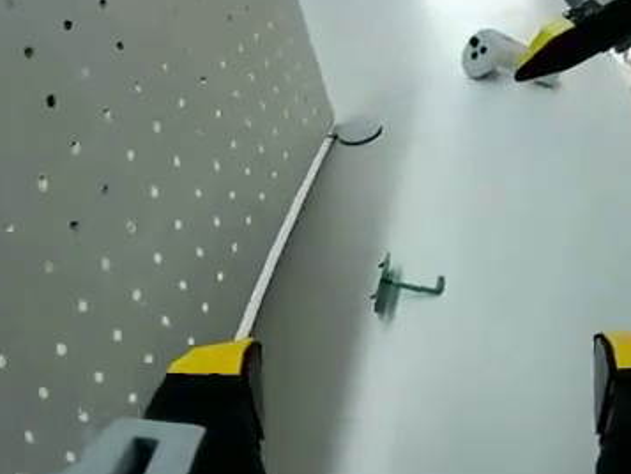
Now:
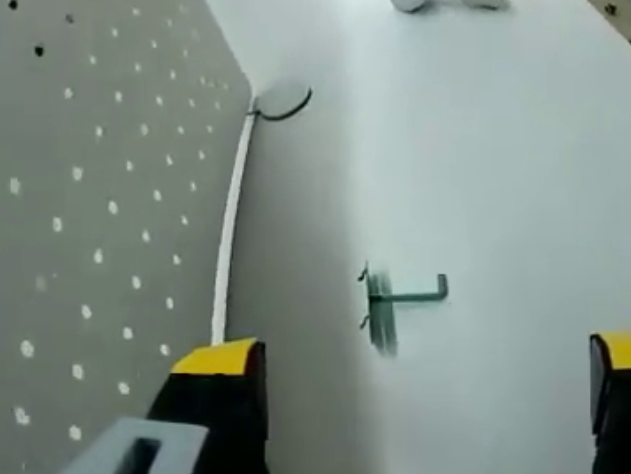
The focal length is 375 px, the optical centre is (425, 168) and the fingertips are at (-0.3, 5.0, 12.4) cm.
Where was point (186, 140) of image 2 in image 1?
[258, 137]
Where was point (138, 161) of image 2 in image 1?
[214, 146]
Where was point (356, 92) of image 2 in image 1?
[418, 134]
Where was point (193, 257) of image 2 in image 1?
[248, 246]
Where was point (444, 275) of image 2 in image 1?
[444, 277]
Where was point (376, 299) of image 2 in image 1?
[387, 282]
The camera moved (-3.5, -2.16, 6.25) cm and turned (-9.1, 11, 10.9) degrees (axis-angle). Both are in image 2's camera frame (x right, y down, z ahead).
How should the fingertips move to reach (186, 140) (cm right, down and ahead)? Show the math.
In image 1: (258, 137)
Lens distortion: too large to triangulate
Estimated depth ≈ 20.3 cm
Right of the camera ≈ -15.2 cm
Down from the camera ≈ -1.8 cm
Offset = (right, down, depth) − fingertips = (-15.2, -1.8, 20.3) − (-0.3, 5.0, 12.4) = (-14.9, -6.8, 7.9) cm
Would the fingertips close on that exact spot? no
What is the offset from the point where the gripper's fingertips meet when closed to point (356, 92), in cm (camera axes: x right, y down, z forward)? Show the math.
In image 1: (418, 134)
Lens distortion: too large to triangulate
Estimated depth ≈ 30.8 cm
Right of the camera ≈ -5.9 cm
Down from the camera ≈ -6.4 cm
Offset = (right, down, depth) − fingertips = (-5.9, -6.4, 30.8) − (-0.3, 5.0, 12.4) = (-5.6, -11.4, 18.4) cm
Would the fingertips close on that exact spot? no
